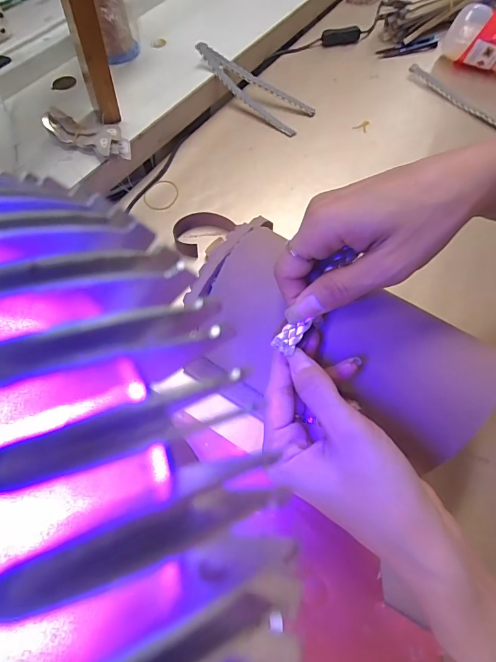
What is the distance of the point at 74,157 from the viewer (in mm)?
426

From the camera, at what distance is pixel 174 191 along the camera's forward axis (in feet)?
1.465

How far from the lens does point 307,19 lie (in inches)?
24.05

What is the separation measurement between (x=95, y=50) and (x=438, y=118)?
45.0 cm

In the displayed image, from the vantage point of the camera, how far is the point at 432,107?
520 millimetres

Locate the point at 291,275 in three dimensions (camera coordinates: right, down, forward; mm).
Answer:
(25, -35, 225)

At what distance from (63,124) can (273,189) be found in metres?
0.268

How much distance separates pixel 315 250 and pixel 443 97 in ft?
1.592

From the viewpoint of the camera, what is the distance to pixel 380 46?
23.25 inches

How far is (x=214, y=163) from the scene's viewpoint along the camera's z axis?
0.472 metres

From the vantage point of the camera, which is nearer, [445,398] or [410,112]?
[445,398]

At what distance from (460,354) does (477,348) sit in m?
0.012

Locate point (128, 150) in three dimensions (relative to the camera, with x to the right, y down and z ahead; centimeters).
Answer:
(-14.9, -22.3, 43.0)

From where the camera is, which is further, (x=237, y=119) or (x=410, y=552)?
(x=237, y=119)

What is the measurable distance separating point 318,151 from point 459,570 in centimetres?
45.3

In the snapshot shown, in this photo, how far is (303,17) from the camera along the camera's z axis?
611 millimetres

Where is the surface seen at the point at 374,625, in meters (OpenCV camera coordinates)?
(0.083, 0.197, 0.276)

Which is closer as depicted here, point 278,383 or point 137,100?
point 278,383

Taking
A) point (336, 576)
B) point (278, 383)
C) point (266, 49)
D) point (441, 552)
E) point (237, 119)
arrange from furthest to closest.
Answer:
point (266, 49)
point (237, 119)
point (336, 576)
point (278, 383)
point (441, 552)

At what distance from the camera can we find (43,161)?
0.427m

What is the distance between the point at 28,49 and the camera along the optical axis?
0.490 metres

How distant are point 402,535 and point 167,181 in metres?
0.427

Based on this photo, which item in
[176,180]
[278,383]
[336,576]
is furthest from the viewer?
[176,180]
